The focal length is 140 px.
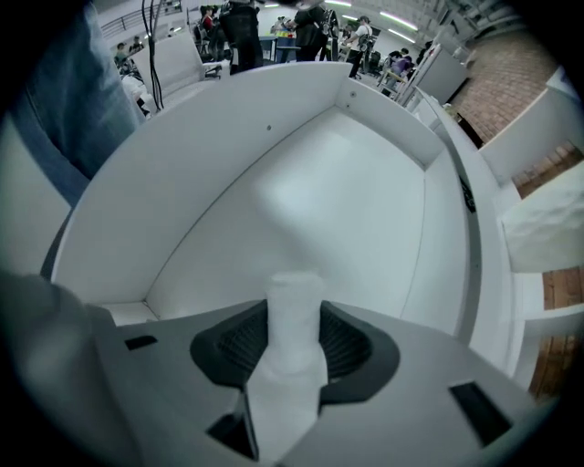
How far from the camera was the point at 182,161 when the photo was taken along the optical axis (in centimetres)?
8.4

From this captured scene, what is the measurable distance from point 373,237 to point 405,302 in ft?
0.322

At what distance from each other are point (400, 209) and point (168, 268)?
1.029ft

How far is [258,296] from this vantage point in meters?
0.120

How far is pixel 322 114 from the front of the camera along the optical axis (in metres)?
0.227

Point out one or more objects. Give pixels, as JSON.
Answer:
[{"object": "small white cylinder", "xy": [294, 339]}]

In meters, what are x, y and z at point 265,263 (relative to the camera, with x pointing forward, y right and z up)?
(0.131, -0.029, -0.029)

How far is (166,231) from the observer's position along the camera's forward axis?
0.333 ft

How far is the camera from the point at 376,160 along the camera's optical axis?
8.14 inches

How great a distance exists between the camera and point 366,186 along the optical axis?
18.2cm

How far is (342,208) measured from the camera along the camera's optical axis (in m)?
0.163

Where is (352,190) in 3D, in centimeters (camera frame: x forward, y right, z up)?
(17.5, 7.9, 5.9)

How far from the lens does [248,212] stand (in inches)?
5.69

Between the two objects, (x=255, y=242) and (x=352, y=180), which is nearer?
(x=255, y=242)

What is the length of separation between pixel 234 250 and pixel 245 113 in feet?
0.449

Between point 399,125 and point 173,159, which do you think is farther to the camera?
point 399,125

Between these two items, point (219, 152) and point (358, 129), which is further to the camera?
point (358, 129)

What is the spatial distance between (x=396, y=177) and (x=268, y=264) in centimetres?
25.5
